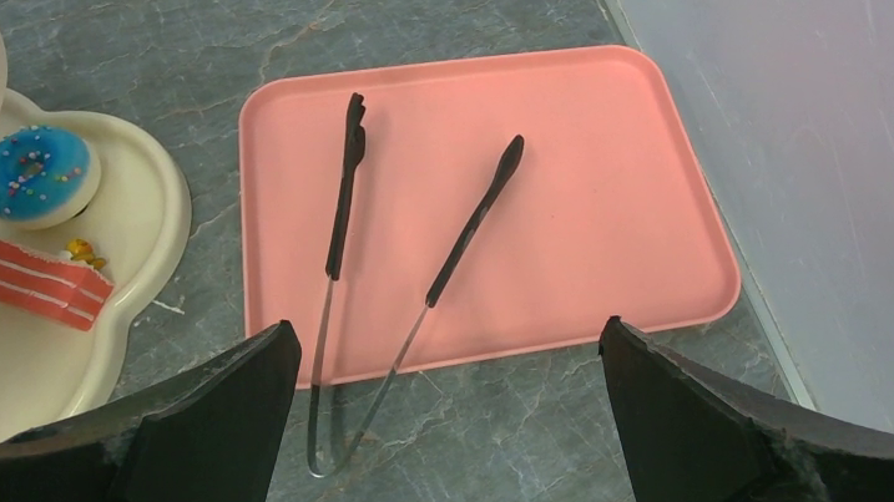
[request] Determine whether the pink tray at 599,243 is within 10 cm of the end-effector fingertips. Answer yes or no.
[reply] no
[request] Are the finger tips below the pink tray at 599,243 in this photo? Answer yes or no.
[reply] Yes.
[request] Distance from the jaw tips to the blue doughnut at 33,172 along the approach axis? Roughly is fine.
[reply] Close to 7 in.
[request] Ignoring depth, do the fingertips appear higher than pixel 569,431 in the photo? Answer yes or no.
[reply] Yes.
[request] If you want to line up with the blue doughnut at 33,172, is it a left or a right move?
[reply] Left for the blue doughnut at 33,172.
